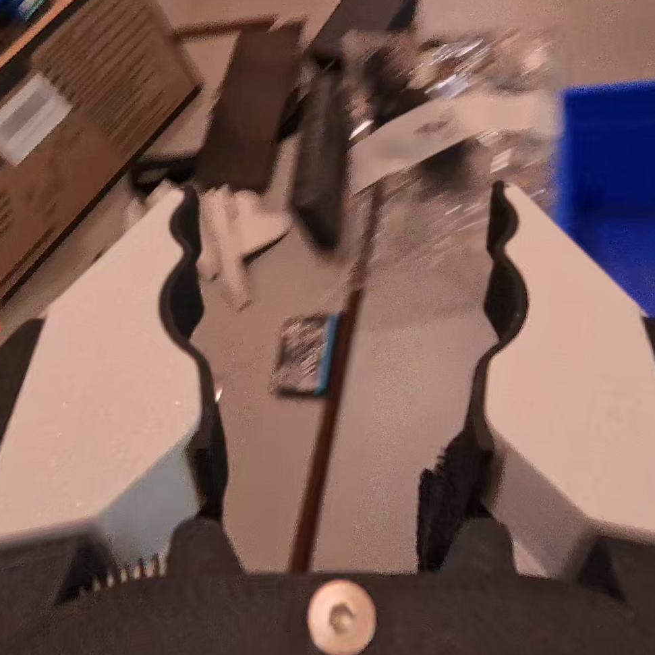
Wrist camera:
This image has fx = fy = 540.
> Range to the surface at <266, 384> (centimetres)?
38.8 centimetres.
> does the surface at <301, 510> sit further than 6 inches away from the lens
Yes.
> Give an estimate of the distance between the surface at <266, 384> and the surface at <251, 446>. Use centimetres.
4.1 centimetres.
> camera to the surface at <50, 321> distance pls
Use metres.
0.091 metres.
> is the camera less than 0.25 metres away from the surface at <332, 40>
No.
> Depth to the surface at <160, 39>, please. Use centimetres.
47.7 centimetres.
